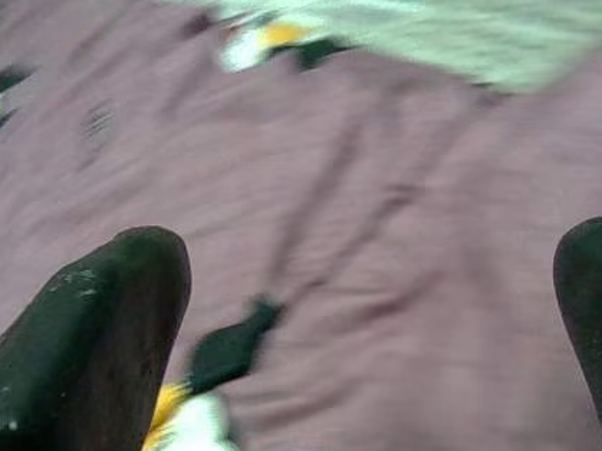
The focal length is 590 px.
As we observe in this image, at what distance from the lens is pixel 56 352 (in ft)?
0.210

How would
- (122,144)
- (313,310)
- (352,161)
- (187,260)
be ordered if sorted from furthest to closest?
(122,144)
(352,161)
(313,310)
(187,260)

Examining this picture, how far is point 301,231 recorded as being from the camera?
0.260m

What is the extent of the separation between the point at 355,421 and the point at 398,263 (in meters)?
0.062

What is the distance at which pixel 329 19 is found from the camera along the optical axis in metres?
0.468

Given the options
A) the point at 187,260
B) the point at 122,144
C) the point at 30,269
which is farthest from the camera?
the point at 122,144

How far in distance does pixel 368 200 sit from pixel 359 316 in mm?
58

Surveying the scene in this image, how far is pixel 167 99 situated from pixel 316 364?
27.4 cm

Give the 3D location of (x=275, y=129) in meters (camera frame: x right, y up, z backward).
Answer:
(-0.014, 0.054, -0.335)

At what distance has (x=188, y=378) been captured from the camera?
0.752 ft

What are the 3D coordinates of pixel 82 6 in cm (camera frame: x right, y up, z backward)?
(-25.6, 25.8, -70.0)

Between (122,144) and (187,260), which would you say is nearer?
(187,260)

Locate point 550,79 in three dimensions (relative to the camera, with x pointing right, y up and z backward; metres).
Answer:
(0.134, 0.078, -0.305)

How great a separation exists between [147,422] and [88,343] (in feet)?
0.091

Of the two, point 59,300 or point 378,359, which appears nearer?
point 59,300

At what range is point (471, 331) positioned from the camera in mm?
189

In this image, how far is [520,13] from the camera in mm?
364

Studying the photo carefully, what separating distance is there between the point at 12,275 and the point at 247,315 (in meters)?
0.182

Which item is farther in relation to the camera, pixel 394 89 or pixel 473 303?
pixel 394 89

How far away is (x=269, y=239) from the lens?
10.58 inches

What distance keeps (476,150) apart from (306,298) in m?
0.092

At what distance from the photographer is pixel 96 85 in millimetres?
508

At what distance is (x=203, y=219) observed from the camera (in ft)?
1.011
